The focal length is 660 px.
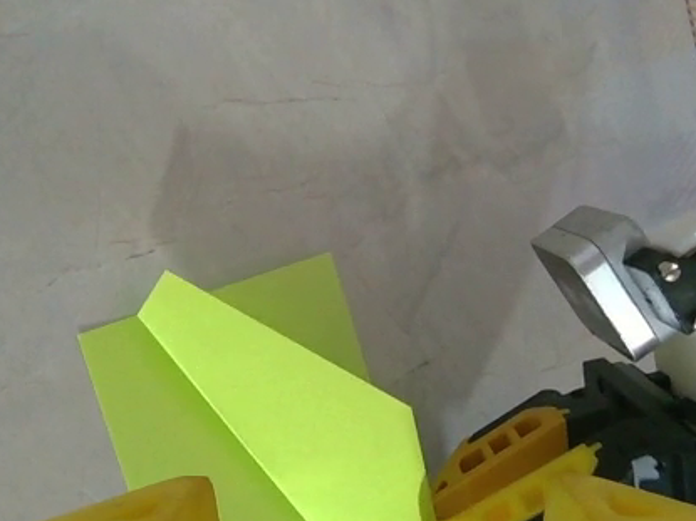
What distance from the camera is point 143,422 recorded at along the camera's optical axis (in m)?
0.182

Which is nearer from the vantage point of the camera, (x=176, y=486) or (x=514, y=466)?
(x=176, y=486)

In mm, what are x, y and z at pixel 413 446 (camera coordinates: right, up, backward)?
(22, -61, -216)

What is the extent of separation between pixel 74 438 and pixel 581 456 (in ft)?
0.471

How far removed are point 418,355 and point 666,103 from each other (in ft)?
1.300

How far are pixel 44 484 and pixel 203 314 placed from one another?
0.190 ft

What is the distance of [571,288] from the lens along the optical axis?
0.657ft

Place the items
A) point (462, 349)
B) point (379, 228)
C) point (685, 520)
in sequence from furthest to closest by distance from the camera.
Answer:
1. point (462, 349)
2. point (379, 228)
3. point (685, 520)

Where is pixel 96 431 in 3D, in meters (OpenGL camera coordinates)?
(-0.065, -0.045, -0.173)

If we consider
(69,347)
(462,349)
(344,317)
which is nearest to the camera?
(69,347)

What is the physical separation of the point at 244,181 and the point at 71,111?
57 mm

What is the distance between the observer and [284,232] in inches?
9.00

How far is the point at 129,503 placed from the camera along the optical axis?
0.083 m

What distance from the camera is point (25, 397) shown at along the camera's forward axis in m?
0.163

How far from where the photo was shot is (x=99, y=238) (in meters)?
0.183

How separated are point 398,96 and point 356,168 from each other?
4.8 centimetres

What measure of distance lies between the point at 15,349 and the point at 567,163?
319 mm

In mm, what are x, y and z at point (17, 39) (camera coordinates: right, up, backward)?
(-88, 59, -178)

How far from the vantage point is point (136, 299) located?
18.7cm

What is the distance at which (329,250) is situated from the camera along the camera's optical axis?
0.792 ft

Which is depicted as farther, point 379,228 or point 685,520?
point 379,228

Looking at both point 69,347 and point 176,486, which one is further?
point 69,347

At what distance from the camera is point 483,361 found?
0.294m
